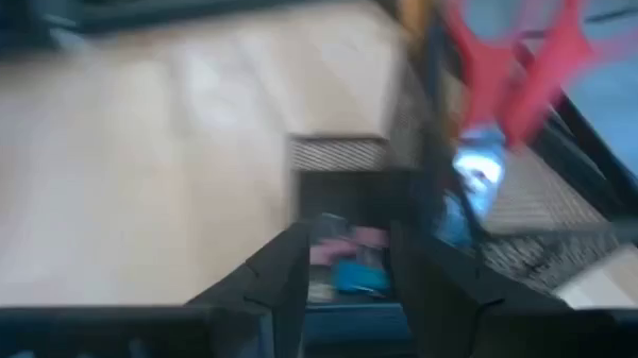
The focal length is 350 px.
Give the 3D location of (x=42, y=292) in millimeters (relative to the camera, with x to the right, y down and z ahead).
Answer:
(-143, 59, 175)

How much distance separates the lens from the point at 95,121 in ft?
0.839

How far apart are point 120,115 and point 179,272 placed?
0.146 m

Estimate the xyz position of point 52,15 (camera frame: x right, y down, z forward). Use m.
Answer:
(-0.250, -0.154, 0.323)

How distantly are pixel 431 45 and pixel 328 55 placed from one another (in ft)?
0.626

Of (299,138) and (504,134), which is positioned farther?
(299,138)

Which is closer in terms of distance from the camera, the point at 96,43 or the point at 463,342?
the point at 463,342

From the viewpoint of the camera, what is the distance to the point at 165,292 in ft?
0.582

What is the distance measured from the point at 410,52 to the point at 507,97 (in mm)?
45

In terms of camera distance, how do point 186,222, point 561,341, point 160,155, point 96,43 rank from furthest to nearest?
point 96,43, point 160,155, point 186,222, point 561,341

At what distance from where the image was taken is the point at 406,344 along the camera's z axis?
0.166 metres

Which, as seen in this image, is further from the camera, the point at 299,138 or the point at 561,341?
the point at 299,138

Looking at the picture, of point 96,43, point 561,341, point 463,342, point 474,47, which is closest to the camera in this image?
point 561,341

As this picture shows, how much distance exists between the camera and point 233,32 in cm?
34.2

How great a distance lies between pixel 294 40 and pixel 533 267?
0.938 ft

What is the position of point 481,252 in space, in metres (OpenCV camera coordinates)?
(0.059, 0.027, 0.124)

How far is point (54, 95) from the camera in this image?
0.900ft

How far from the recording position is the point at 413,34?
14.7 cm

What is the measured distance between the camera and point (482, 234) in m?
0.122

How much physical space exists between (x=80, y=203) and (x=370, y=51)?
0.264 m

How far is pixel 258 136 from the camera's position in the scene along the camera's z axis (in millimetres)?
250

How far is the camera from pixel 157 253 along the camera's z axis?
7.51 inches

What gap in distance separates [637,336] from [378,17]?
385 millimetres
